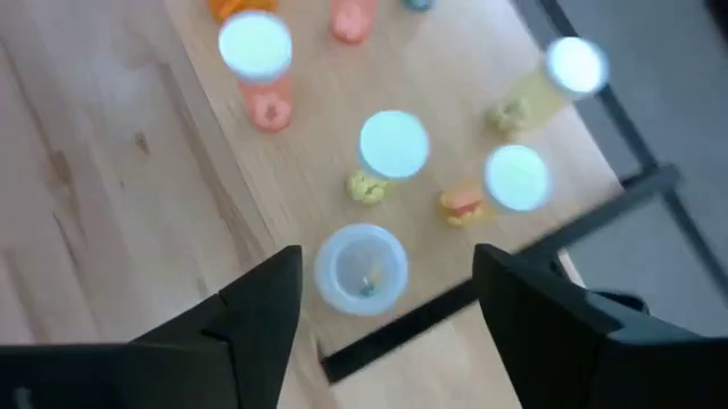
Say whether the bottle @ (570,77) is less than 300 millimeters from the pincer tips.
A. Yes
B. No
A
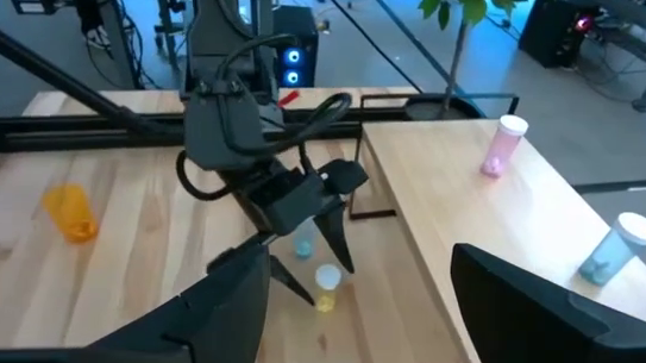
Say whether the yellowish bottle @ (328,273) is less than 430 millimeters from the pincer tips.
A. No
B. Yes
B
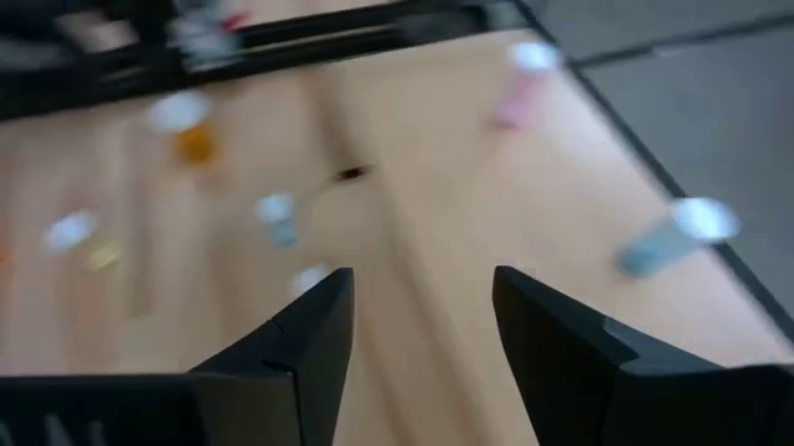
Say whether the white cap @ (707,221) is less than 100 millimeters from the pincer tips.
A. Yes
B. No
B
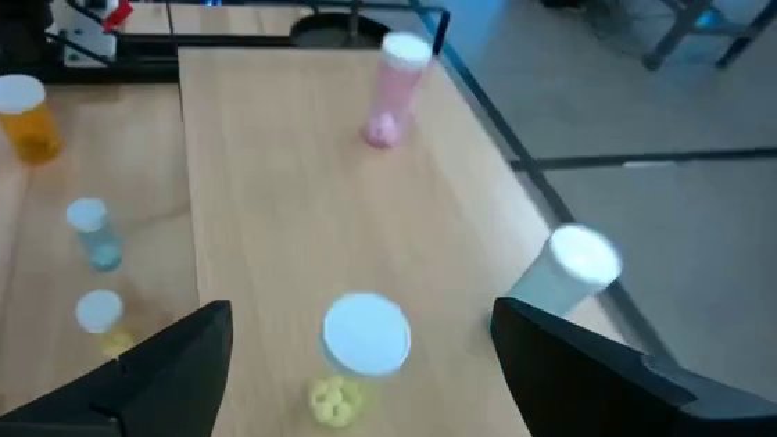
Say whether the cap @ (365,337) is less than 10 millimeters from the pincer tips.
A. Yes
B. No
B
